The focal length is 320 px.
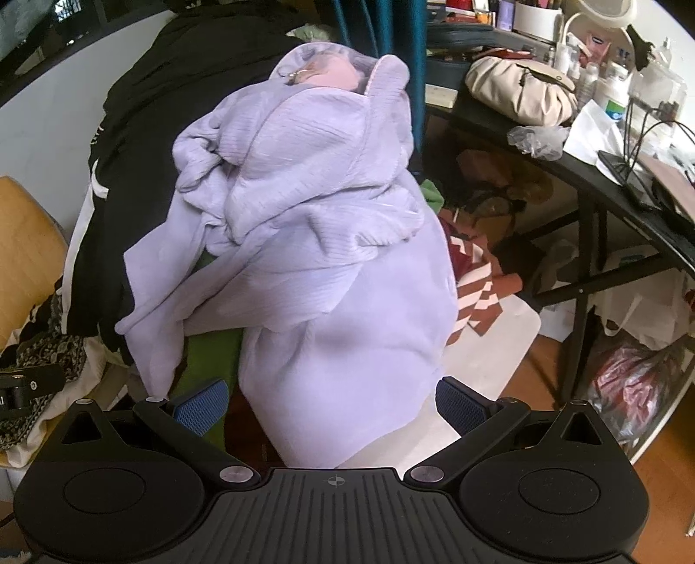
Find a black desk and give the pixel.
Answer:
[608, 191]

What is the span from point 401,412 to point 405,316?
121 mm

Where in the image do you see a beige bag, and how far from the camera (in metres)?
[521, 87], 0.416 metres

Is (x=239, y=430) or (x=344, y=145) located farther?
(x=239, y=430)

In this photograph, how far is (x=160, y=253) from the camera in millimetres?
356

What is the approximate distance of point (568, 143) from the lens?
43.2 cm

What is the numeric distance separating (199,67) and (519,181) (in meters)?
0.937

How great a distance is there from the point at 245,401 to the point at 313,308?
13.6 cm

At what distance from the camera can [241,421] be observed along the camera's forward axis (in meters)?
0.352

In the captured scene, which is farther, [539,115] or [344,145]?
[539,115]

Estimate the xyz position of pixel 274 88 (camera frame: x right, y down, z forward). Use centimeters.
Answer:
(-6.3, -23.0, 29.1)

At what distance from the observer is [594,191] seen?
0.389 meters

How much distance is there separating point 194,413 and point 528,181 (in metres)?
1.095

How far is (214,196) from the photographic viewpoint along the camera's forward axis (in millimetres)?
297

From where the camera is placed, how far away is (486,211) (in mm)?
832

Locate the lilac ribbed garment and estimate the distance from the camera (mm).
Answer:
(330, 269), 271 mm

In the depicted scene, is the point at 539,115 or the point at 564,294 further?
the point at 564,294

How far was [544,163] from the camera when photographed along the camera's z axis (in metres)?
0.427

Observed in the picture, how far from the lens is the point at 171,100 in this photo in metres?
0.373

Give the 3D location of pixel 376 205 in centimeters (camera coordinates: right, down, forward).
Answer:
(3.6, -8.1, 26.1)
